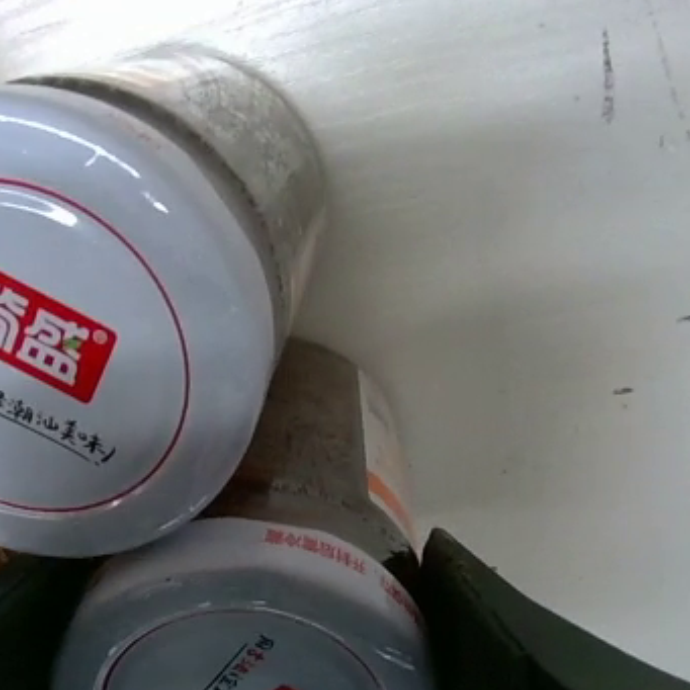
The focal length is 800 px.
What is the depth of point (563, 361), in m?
0.18
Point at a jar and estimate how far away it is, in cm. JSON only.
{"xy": [47, 272], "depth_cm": 9.2}
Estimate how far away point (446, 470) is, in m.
0.20
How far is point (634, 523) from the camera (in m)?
0.20
